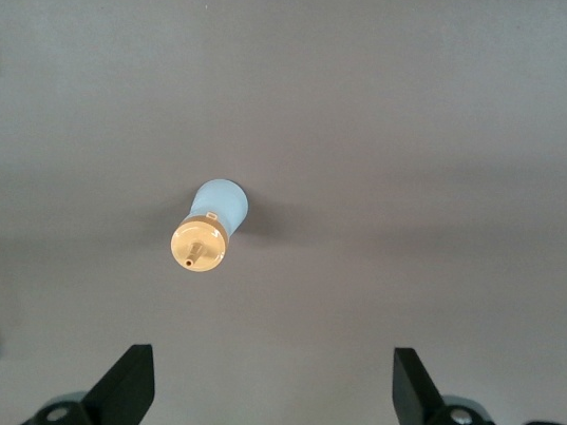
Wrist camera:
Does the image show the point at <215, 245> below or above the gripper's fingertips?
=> above
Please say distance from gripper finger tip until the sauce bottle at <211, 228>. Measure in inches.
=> 9.7
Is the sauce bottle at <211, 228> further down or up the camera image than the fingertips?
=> up
